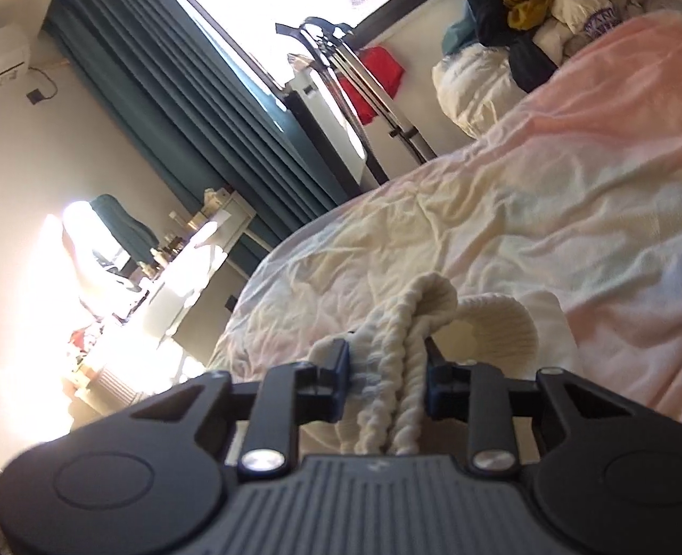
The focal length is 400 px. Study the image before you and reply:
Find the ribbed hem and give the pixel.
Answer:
(405, 338)

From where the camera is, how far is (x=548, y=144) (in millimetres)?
408

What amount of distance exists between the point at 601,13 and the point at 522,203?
77.9 cm

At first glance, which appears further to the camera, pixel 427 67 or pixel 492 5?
pixel 427 67

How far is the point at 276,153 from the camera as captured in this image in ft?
6.108

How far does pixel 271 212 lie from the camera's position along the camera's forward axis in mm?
2111

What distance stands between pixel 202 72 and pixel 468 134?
1345 mm

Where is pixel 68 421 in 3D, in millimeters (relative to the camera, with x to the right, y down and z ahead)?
(-1216, 647, 1361)

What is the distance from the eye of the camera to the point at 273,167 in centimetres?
188.8

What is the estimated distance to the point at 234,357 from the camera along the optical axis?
0.657 meters

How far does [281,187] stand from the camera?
1975 mm

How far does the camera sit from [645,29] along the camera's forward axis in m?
0.320

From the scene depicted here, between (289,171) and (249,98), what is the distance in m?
0.419

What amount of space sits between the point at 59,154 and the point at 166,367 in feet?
4.274

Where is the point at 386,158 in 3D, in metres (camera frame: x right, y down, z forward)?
(0.208, -0.562, 1.798)

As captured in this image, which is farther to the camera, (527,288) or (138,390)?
(138,390)

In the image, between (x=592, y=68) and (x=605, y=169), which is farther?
(x=592, y=68)

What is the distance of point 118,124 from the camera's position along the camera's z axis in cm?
193.5
